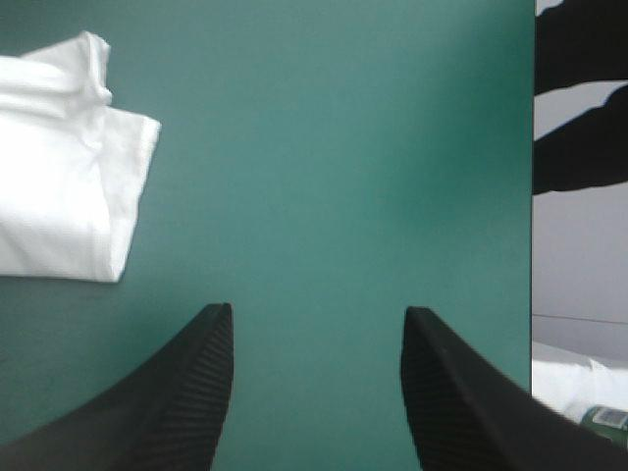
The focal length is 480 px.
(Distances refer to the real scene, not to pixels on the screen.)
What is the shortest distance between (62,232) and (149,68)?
0.134 meters

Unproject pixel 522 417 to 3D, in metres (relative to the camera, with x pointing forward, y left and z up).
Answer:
(0.074, -0.032, -0.031)

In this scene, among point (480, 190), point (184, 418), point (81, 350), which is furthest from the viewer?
point (480, 190)

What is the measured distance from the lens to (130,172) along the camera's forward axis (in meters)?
0.336

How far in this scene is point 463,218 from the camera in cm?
41.3

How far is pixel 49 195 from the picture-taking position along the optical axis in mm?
318

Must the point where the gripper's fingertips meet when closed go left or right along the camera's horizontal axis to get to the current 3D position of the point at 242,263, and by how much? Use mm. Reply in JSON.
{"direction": "left", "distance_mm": 52}

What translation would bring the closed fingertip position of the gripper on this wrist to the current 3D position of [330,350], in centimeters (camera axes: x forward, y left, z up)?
(23.5, -1.1, -7.0)

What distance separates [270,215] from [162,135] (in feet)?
0.317

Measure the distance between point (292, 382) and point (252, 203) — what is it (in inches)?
5.20

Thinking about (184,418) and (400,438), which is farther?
(400,438)

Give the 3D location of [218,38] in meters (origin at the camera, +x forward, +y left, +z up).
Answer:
(0.382, 0.074, 0.136)

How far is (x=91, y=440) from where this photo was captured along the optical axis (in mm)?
65

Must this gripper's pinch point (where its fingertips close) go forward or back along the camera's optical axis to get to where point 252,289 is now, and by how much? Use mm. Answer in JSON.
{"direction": "forward", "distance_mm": 227}

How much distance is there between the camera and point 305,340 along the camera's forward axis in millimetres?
354

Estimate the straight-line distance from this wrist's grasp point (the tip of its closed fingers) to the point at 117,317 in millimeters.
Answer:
238

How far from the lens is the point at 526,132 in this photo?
0.448 m

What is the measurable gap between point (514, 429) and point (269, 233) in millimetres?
298

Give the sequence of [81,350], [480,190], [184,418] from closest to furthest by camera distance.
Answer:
[184,418], [81,350], [480,190]

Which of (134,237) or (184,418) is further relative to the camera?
(134,237)

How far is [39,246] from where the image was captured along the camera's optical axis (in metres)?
0.310

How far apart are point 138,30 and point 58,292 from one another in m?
0.197

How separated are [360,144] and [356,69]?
0.067 metres

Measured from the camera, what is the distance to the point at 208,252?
0.346 metres

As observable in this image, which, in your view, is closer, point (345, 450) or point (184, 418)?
point (184, 418)

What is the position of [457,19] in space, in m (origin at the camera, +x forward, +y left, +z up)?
(0.452, -0.134, 0.179)

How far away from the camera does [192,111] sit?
0.362 meters
